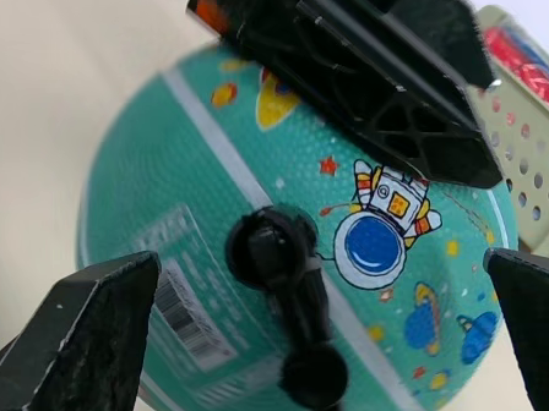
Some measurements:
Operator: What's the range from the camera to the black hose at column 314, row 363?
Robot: 99 millimetres
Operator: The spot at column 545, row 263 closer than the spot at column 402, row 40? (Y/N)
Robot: Y
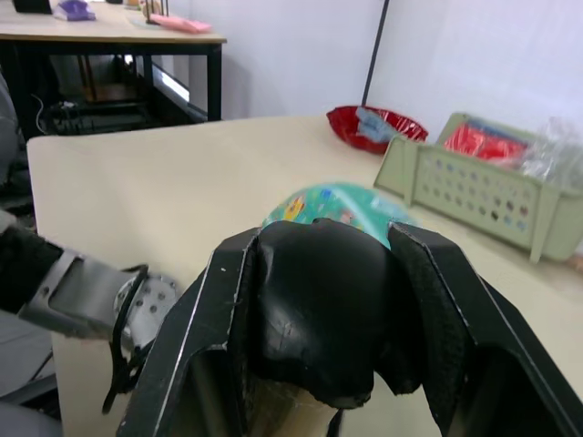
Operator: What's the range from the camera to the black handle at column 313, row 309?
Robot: 70 millimetres
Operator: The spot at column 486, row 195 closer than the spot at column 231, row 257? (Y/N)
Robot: N
